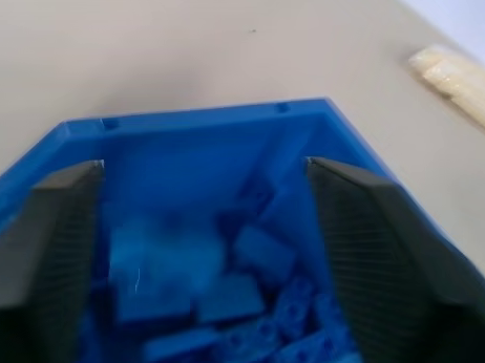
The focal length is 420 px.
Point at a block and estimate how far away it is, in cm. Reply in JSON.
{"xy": [233, 297], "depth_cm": 19.1}
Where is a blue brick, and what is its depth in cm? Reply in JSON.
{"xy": [174, 357], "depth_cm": 16.8}
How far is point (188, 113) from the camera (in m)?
0.177
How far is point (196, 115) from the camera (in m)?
0.177
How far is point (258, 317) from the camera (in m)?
0.187
